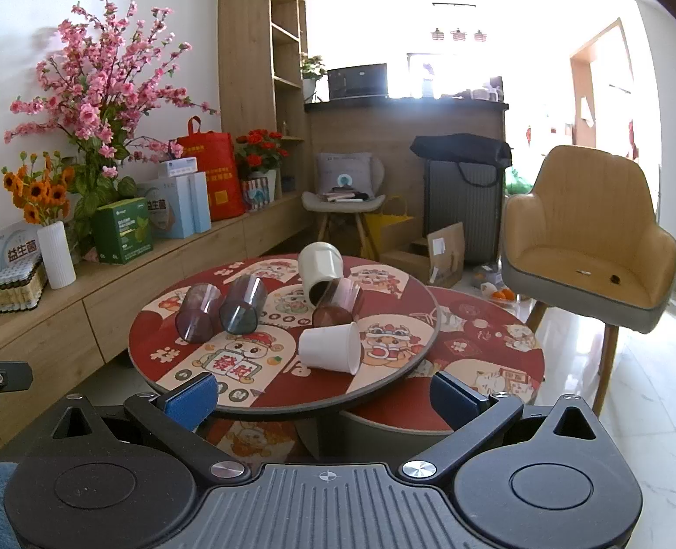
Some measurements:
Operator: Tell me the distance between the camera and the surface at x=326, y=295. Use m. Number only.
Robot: 0.49
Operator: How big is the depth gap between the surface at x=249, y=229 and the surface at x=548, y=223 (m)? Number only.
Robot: 0.58
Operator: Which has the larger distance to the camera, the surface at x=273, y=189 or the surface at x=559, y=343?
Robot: surface at x=273, y=189
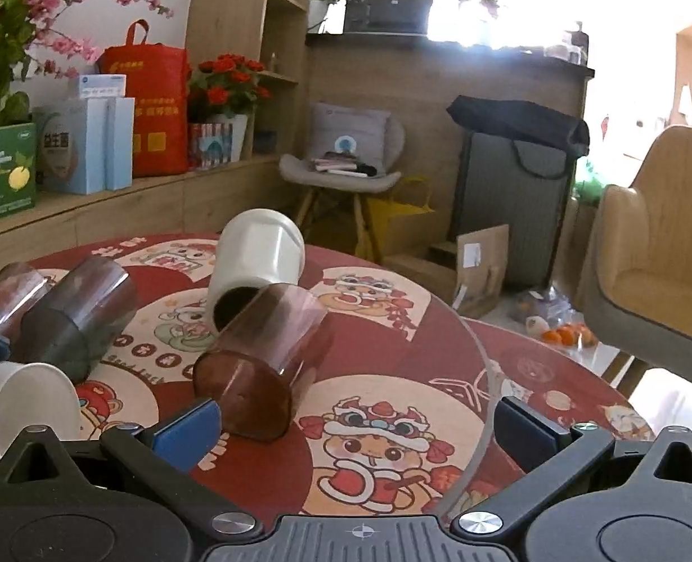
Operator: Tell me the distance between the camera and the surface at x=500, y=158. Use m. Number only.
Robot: 1.54
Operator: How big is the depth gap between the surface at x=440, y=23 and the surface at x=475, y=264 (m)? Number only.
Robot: 0.36
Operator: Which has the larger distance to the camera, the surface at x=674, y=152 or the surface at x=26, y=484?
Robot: surface at x=674, y=152
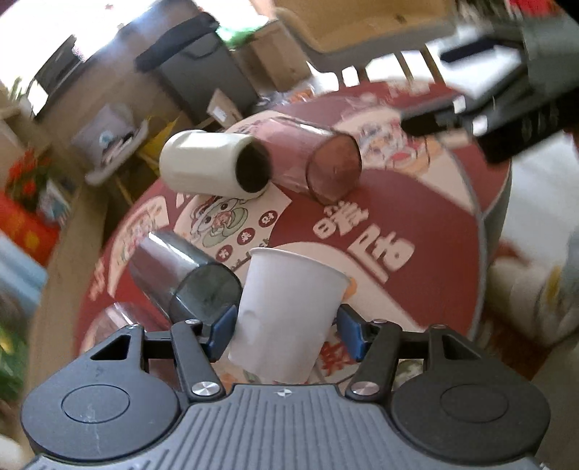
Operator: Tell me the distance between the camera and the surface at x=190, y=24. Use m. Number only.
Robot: 1.16
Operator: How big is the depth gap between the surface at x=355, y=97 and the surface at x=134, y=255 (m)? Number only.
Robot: 0.25
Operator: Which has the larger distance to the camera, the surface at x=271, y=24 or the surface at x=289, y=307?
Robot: surface at x=271, y=24
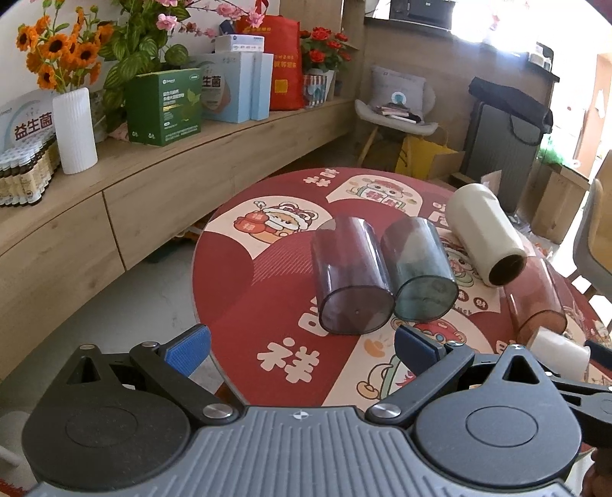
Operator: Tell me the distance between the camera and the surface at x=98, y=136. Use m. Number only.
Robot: 0.66
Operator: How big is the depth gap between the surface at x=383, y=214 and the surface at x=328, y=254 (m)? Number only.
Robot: 0.19
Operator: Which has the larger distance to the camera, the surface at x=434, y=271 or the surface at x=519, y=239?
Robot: surface at x=519, y=239
